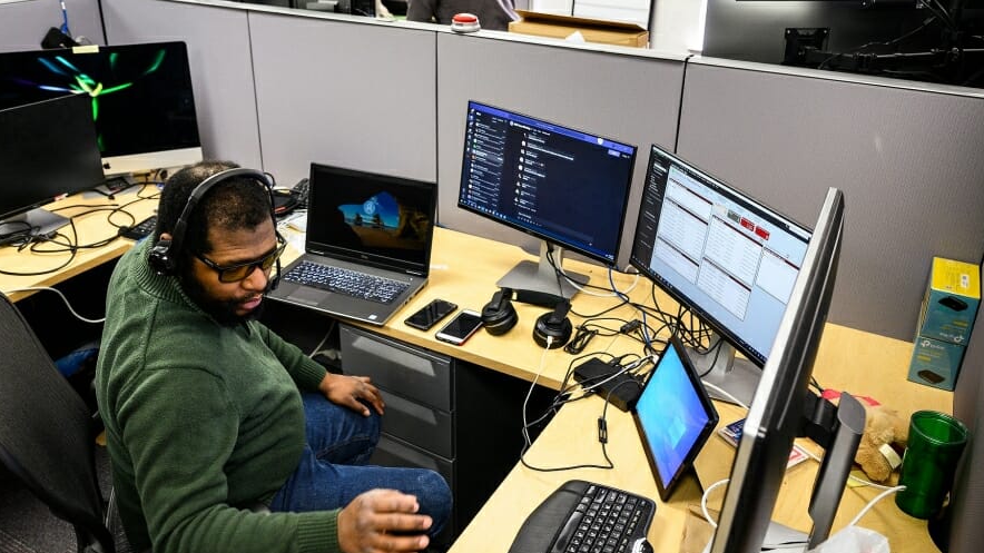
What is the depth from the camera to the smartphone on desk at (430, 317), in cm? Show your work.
Opposite edges: (404, 323), (457, 305)
Real size parallel to the image plane: about 13.6 cm
Apparent size = sqrt((457 - 404)^2 + (323 - 305)^2) = 56 px
Focal length: about 750 px
Distance from the camera = focal length * real size / apparent size = 750 * 13.6 / 56 = 182.1 cm
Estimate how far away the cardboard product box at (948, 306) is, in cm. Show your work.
Opposite edges: (960, 261), (942, 341)
Real size parallel to the image plane: about 16.5 cm
Apparent size = sqrt((960 - 942)^2 + (341 - 261)^2) = 82 px
Distance from the camera = focal length * real size / apparent size = 750 * 16.5 / 82 = 150.9 cm
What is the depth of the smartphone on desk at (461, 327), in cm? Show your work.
Opposite edges: (445, 343), (478, 313)
Real size parallel to the image plane: about 10.6 cm
Apparent size = sqrt((478 - 445)^2 + (343 - 313)^2) = 45 px
Distance from the camera = focal length * real size / apparent size = 750 * 10.6 / 45 = 176.7 cm
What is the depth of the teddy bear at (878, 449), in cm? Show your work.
Opposite edges: (889, 408), (875, 482)
Real size parallel to the image plane: about 13.3 cm
Apparent size = sqrt((889 - 875)^2 + (482 - 408)^2) = 75 px
Distance from the camera = focal length * real size / apparent size = 750 * 13.3 / 75 = 133.0 cm
